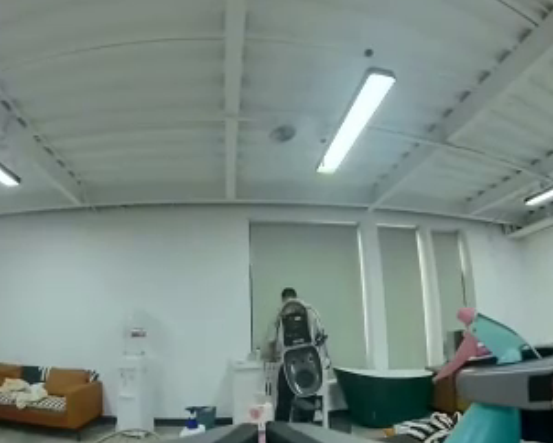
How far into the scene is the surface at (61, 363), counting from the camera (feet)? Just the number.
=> 7.8
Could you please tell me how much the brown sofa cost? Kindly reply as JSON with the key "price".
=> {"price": "can't tell from the photo"}
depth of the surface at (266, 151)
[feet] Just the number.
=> 9.1
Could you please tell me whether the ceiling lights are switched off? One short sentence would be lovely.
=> No, the ceiling lights are on.
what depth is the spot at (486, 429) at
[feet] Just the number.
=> 0.5
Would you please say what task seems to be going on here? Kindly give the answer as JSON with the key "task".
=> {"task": "unclear; a person wearing a backpack-like device is standing near the far wall, facing away"}
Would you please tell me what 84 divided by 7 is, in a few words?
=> It is 12.
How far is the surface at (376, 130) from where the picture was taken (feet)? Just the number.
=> 7.7
